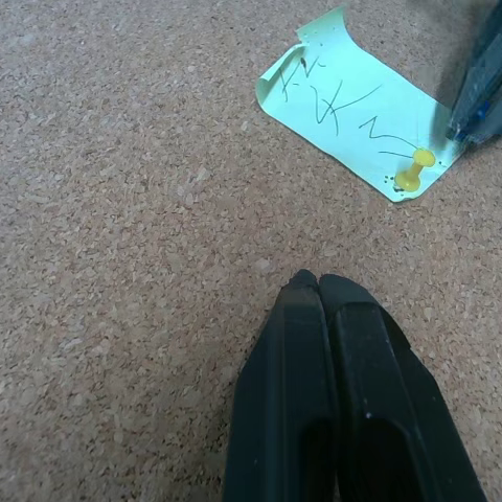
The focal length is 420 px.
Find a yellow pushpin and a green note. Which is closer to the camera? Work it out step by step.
Yellow pushpin: pixel (406, 180), depth ≈ 12.9 cm
Green note: pixel (327, 89), depth ≈ 15.0 cm
Comparison: 12.9 < 15.0
Closer: yellow pushpin
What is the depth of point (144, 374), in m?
0.092
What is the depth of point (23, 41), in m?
0.151
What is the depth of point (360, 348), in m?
0.067
